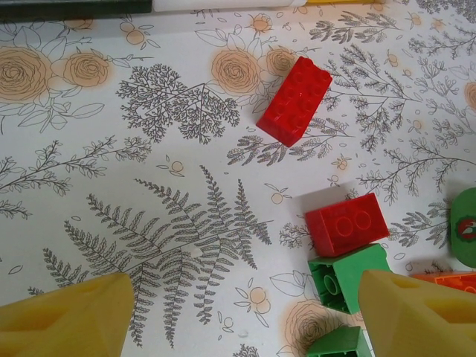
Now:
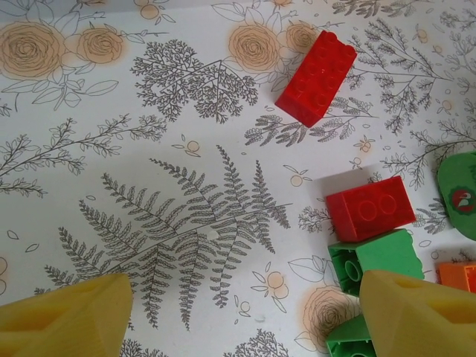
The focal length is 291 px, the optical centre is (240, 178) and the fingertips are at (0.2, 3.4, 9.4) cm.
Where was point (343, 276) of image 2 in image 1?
[323, 289]
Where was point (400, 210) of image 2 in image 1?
[374, 225]
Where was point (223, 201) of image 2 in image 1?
[206, 220]
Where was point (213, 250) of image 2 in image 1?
[197, 267]
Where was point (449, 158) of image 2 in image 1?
[420, 174]
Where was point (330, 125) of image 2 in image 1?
[309, 144]
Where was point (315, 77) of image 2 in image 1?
[293, 101]
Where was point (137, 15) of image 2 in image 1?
[123, 40]
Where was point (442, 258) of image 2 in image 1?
[415, 270]
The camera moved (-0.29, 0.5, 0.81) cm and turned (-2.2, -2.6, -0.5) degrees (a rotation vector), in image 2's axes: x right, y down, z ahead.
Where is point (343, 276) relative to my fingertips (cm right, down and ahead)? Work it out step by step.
In image 1: (323, 289)
Lens distortion: small
Without the rotation = (323, 289) rotated by (2.2, 2.6, 0.5) degrees = (335, 279)
Parallax in x = 335 − 343 = -8 px, too small to triangulate
Depth by eye ≈ 19.0 cm
Right of the camera = (x − centre x) × depth / focal length = (343 − 240) × 19.0 / 291 = 6.7 cm
Down from the camera = (y − centre y) × depth / focal length = (276 − 178) × 19.0 / 291 = 6.4 cm
From the fingertips = (right, down, depth) − fingertips = (6.7, 6.4, 19.0) − (0.2, 3.4, 9.4) = (6.5, 3.0, 9.6) cm
If I closed now, would that point be between the fingertips? no
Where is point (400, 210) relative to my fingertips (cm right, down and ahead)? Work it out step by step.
In image 1: (374, 225)
Lens distortion: small
Without the rotation = (374, 225) rotated by (2.2, 2.6, 0.5) degrees = (389, 216)
Parallax in x = 389 − 400 = -11 px
Pixels from centre = 389 − 240 = 149 px
Depth = (focal length × move right − pixels from centre × move ahead) / parallax = (291 × (-0.29) − 149 × 0.81) / (-11) = (-84.39 − 120.69) / (-11) = -205.08 / (-11) = 18.6 cm
Right of the camera = (x − centre x) × depth / focal length = (400 − 240) × 18.6 / 291 = 10.2 cm
Down from the camera = (y − centre y) × depth / focal length = (210 − 178) × 18.6 / 291 = 2.0 cm
From the fingertips = (right, down, depth) − fingertips = (10.2, 2.0, 18.6) − (0.2, 3.4, 9.4) = (10.0, -1.4, 9.2) cm
If I closed now, would that point be between the fingertips? no
